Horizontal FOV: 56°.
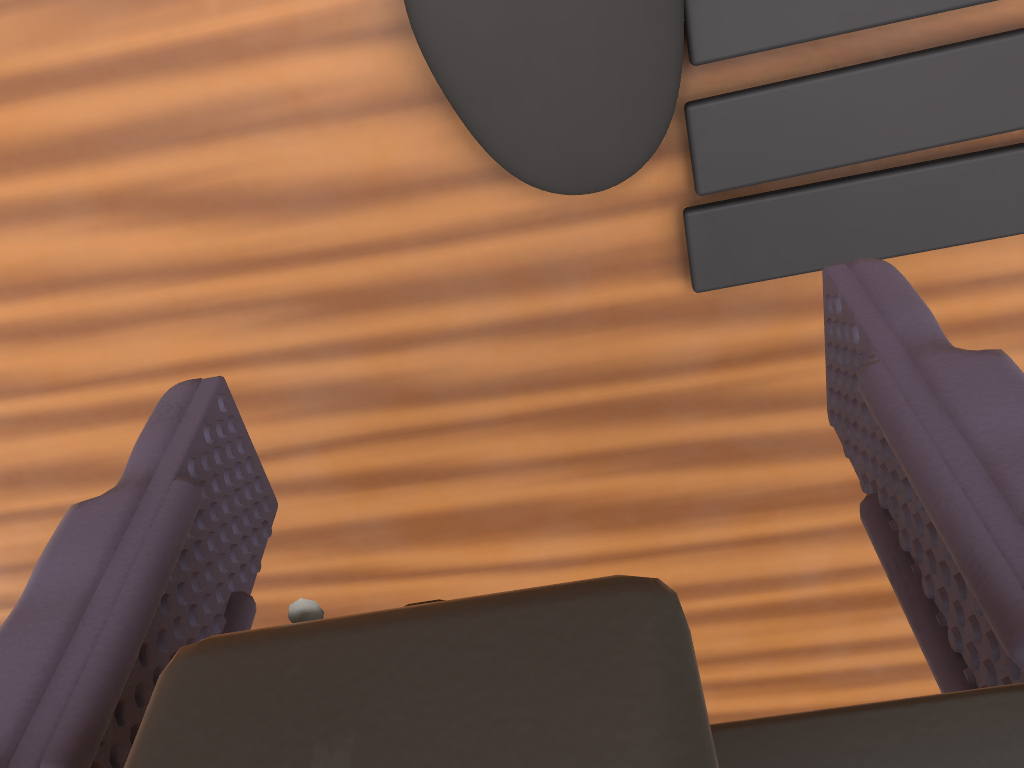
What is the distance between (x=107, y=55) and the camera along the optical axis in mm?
347

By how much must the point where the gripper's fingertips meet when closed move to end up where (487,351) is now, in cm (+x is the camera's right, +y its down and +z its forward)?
(-1.3, -1.5, 24.8)

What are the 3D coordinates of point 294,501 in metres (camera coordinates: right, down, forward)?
(-0.101, 0.055, 0.452)

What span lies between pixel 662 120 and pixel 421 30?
0.089m

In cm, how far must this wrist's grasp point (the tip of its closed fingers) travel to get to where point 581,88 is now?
18.9

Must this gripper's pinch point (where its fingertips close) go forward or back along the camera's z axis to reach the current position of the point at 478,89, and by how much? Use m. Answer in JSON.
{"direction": "forward", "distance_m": 0.159}

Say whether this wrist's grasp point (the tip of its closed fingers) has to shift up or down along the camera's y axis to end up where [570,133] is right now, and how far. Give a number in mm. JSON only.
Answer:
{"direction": "up", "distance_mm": 86}

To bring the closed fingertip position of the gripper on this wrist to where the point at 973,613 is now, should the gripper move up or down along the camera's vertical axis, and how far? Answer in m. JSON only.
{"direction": "down", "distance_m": 0.023}

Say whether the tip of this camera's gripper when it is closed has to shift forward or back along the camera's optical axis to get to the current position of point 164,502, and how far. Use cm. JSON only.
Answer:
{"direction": "back", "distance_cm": 3.0}

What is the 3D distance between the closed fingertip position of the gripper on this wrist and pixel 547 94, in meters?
0.186

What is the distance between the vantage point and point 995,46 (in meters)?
0.328

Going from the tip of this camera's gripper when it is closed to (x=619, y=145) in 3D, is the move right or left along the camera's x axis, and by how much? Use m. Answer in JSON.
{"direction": "right", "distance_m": 0.034}

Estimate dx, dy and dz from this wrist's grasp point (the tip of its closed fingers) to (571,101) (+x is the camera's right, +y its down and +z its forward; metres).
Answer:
(0.017, -0.095, 0.162)

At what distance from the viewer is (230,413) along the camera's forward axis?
0.156 m

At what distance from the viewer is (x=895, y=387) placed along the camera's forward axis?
11.7 cm

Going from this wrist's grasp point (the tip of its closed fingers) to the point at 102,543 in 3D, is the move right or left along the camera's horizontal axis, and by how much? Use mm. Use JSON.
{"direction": "left", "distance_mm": 54}

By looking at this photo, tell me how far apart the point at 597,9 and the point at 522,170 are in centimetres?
6.0

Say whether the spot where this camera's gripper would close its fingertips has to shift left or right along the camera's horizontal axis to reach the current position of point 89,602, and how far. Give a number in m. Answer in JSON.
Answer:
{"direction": "left", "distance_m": 0.053}

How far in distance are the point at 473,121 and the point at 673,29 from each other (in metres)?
0.073

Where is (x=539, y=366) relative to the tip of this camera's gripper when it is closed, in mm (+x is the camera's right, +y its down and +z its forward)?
(9, -9, 251)
